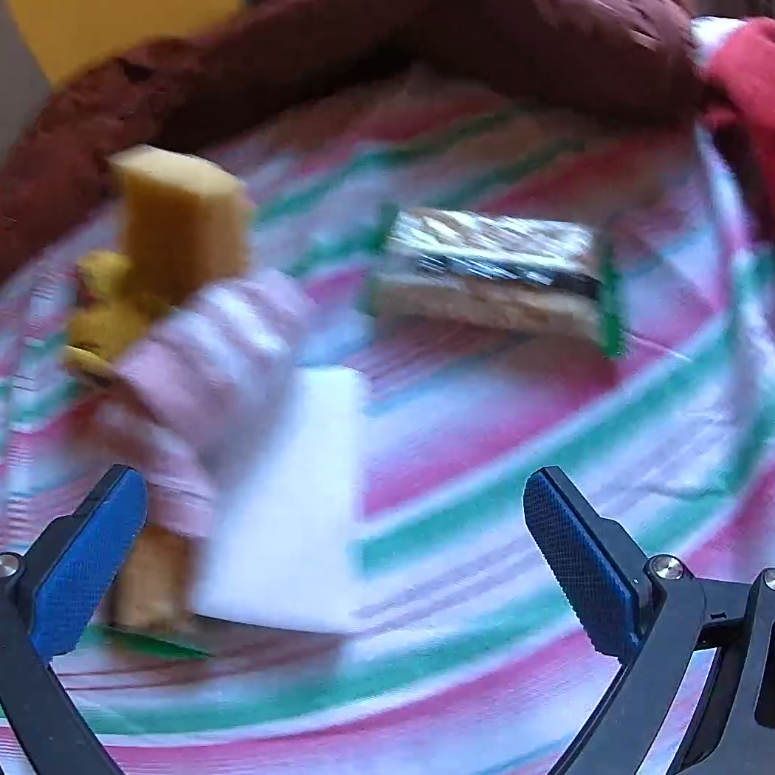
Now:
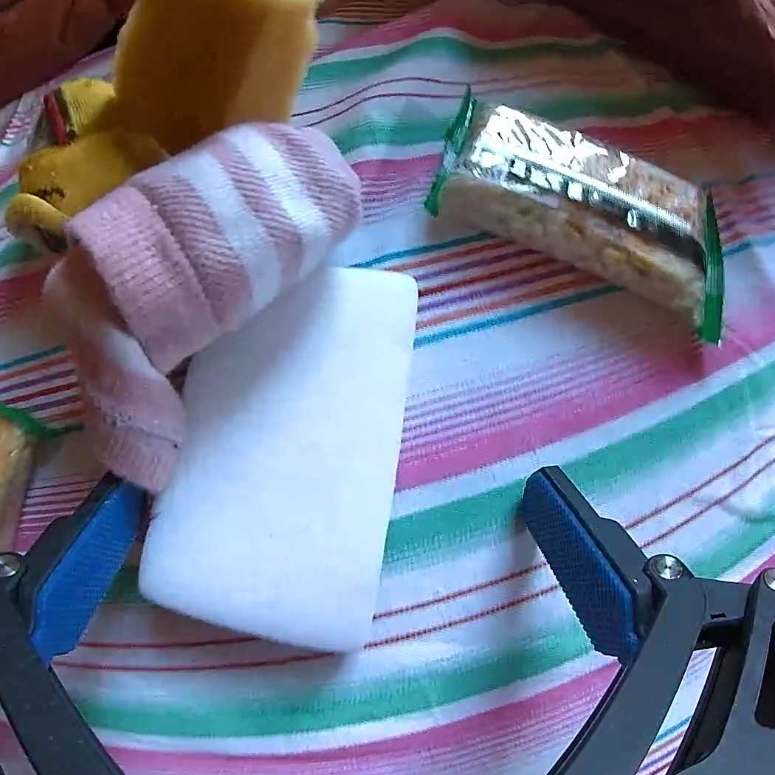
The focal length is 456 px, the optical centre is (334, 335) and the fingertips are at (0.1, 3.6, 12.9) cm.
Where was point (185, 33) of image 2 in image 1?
[160, 225]
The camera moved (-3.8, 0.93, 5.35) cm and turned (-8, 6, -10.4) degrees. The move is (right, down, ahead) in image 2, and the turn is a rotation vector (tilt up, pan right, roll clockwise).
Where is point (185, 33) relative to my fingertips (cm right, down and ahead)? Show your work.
Match in image 1: (160, 225)
Lens distortion: too large to triangulate
Depth by eye ≈ 12.8 cm
Right of the camera ≈ -5.2 cm
Down from the camera ≈ -10.7 cm
From the fingertips = (right, down, depth) − fingertips = (-5.2, -10.7, 12.8) − (0.1, 3.6, 12.9) = (-5.3, -14.3, -0.1) cm
Is that point where the fingertips would close? no
